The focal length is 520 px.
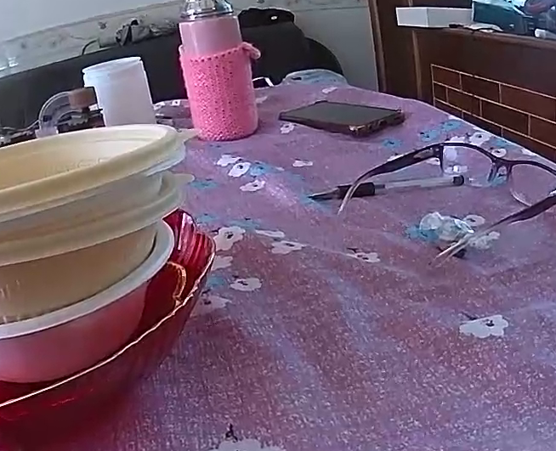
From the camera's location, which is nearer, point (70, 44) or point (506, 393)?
point (506, 393)

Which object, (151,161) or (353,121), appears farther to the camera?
(353,121)

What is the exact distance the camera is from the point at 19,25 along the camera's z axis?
165.4 cm

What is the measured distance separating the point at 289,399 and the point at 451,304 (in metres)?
0.107

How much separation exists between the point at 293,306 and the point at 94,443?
0.125 m

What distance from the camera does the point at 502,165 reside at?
1.293ft

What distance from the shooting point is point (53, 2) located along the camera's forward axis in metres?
1.670

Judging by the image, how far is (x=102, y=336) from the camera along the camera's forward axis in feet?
0.656

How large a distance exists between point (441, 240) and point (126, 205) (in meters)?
0.199

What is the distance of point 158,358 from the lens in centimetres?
19.6

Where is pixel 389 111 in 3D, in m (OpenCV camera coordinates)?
(0.132, -0.133, 0.588)

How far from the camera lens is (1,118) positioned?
152.8cm

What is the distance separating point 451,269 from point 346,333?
0.090 metres

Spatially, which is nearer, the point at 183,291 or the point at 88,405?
the point at 88,405

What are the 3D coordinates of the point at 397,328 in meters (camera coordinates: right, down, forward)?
(0.058, 0.047, 0.242)

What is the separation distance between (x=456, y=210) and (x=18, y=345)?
1.021ft

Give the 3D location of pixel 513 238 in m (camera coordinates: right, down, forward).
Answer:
(0.158, 0.002, 0.325)

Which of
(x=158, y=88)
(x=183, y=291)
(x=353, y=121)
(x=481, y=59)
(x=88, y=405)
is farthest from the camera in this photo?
(x=158, y=88)

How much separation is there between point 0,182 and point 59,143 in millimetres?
39

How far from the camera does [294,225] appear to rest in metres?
0.364

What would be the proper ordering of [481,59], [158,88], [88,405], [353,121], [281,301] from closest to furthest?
[88,405] → [281,301] → [353,121] → [481,59] → [158,88]

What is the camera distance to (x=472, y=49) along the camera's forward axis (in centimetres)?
124.4

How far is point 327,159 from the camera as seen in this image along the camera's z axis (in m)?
0.506
